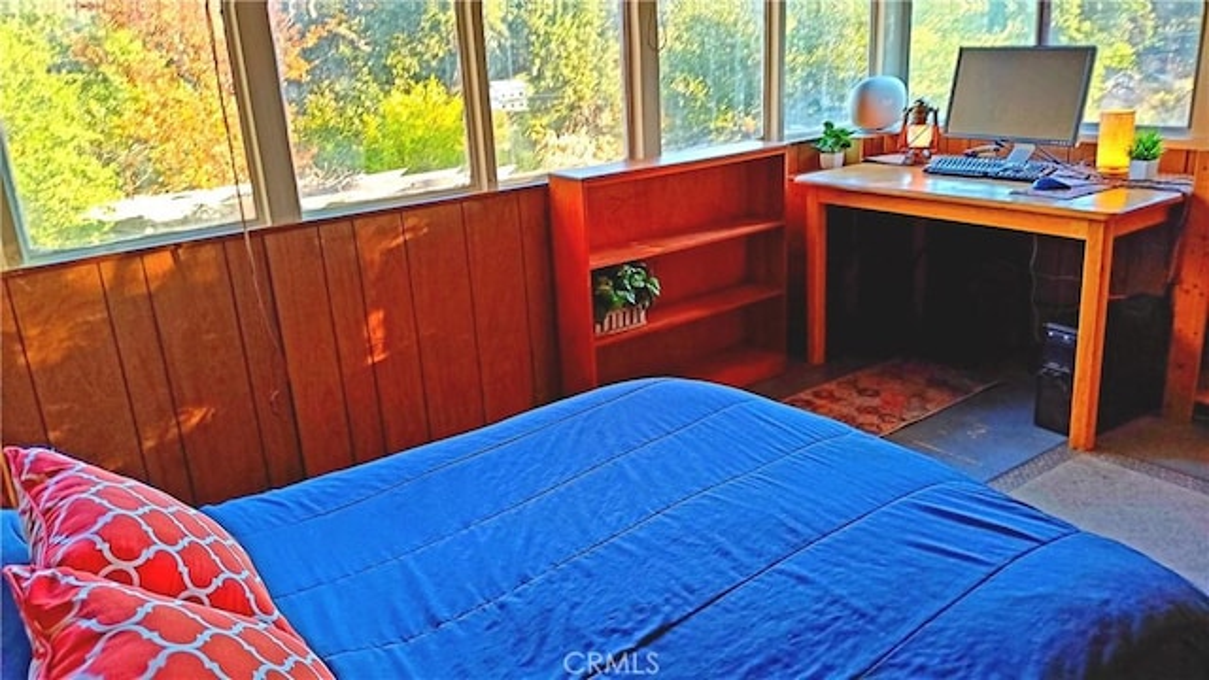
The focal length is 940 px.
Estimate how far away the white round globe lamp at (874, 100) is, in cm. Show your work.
Opposite edges: (849, 103), (907, 103)
Real size ≈ 25.0 cm
Size in the image = 907 − 849 = 58 px
Depth = focal length × real size ÷ size in the image = 940 × 25.0 ÷ 58 = 405.2 cm
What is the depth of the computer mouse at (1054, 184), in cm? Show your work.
Opposite edges: (1032, 186), (1071, 186)
Real size ≈ 13.6 cm
Size in the image = 1071 − 1032 = 39 px
Depth = focal length × real size ÷ size in the image = 940 × 13.6 ÷ 39 = 327.8 cm
